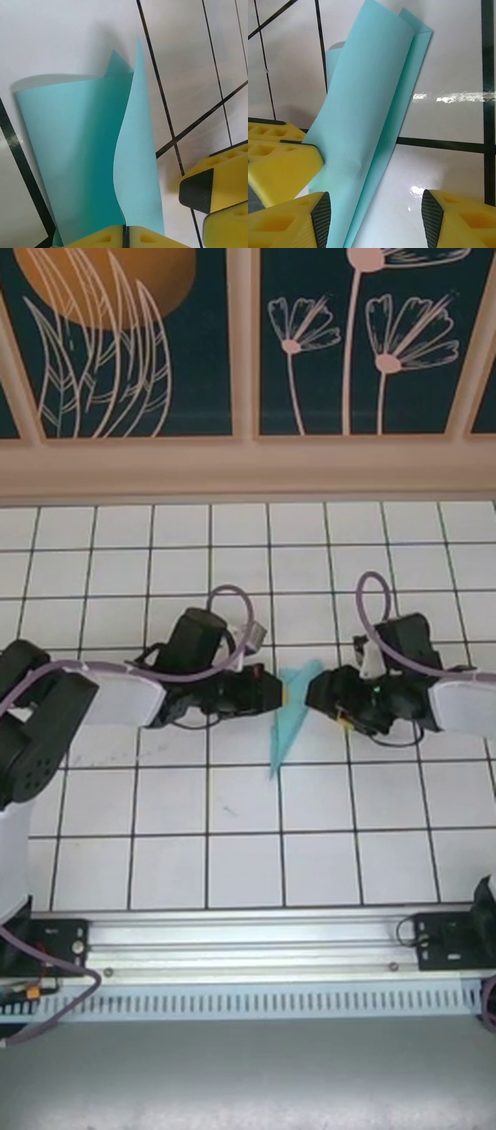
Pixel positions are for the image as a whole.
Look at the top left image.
**depth of the paper @ (79, 151)
I need it in cm. Digits only.**
10.5

**Gripper pointing at the paper @ (79, 151) with under 5 centimetres of offset from its axis? (yes/no)**
Yes.

